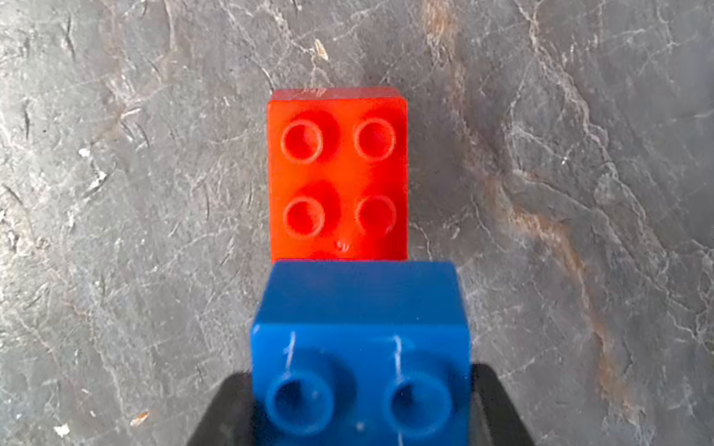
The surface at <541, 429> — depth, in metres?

0.232 m

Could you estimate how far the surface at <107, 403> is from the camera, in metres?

0.212 m

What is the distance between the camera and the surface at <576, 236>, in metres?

0.210 m

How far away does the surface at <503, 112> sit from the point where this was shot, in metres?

0.194 m

